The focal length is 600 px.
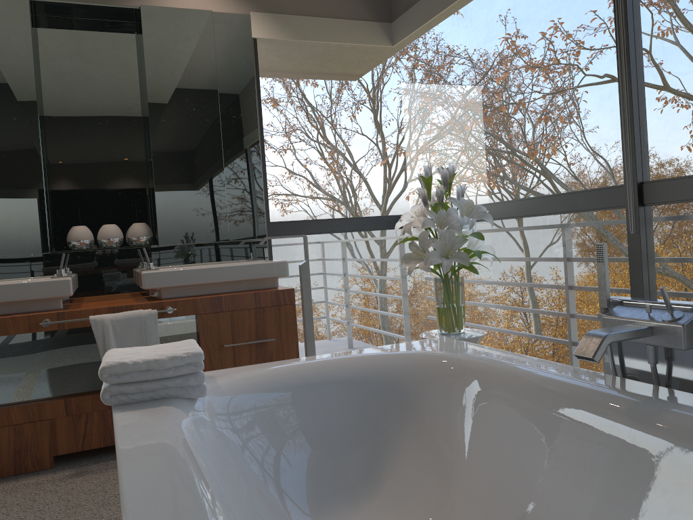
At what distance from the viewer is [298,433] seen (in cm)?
206

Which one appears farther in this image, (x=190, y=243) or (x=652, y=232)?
(x=652, y=232)

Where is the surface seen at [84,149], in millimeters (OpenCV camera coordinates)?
(-1486, -594, 3409)

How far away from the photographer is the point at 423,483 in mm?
1974

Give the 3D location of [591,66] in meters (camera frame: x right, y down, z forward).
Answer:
(1.75, -1.34, 4.29)

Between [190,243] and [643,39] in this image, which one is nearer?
[190,243]

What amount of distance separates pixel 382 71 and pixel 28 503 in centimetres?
2458

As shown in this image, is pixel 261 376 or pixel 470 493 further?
pixel 261 376

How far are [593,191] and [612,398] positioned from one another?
121 cm

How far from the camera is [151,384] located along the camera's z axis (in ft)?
5.84

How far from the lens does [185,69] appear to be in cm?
339

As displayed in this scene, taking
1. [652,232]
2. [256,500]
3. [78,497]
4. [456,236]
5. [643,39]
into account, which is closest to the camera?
[256,500]

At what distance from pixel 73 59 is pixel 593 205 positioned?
2863mm

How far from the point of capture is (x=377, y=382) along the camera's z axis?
85.6 inches

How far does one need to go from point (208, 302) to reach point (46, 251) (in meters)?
0.92

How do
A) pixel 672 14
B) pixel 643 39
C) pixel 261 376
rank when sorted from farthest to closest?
pixel 672 14 → pixel 643 39 → pixel 261 376

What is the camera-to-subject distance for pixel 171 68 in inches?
132

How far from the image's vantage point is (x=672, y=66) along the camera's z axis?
3755mm

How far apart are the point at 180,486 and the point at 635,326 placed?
3.92 ft

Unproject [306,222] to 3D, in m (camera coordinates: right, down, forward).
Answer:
(-0.24, -0.19, 3.71)

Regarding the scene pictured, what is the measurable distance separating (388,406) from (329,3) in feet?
8.78

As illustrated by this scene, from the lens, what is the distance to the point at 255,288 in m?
3.19

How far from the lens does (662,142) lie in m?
3.74
